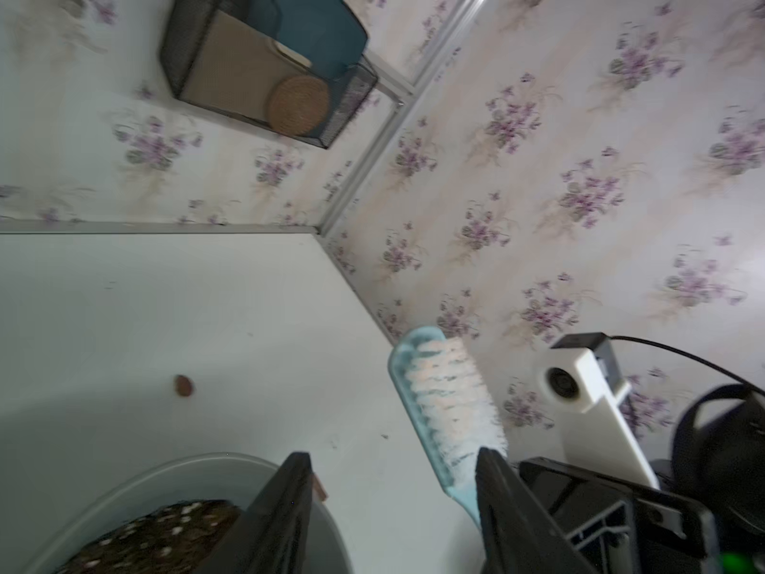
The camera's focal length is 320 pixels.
distance from camera to the brush seen at x=445, y=395 - 0.138 m.
